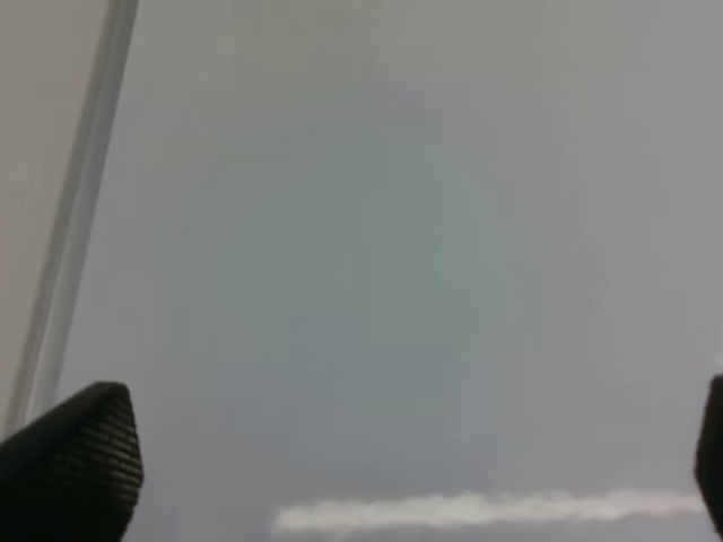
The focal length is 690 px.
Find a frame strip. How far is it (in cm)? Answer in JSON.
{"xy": [80, 202], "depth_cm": 43.0}
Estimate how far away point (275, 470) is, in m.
0.365
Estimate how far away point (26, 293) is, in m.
0.408
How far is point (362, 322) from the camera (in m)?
0.395
